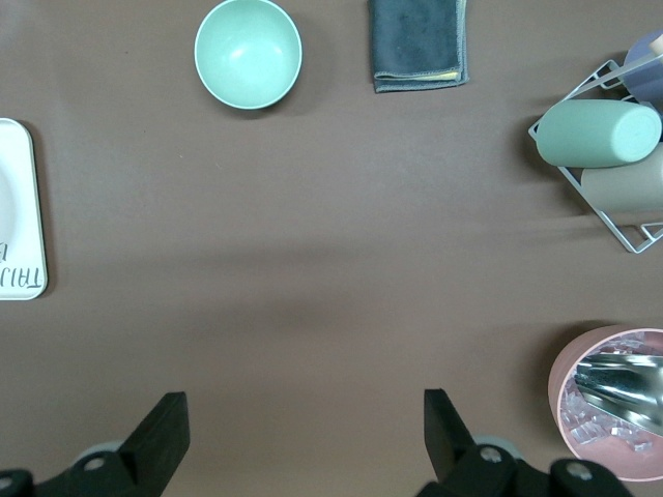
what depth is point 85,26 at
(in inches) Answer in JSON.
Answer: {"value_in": 21.9}
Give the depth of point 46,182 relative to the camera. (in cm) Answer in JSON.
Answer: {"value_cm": 58.8}
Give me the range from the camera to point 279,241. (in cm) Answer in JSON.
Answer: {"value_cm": 58.0}
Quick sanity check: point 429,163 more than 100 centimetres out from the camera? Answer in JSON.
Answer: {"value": false}
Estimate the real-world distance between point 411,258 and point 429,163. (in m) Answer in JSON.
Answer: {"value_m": 0.135}
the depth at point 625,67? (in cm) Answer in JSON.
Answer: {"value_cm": 43.4}
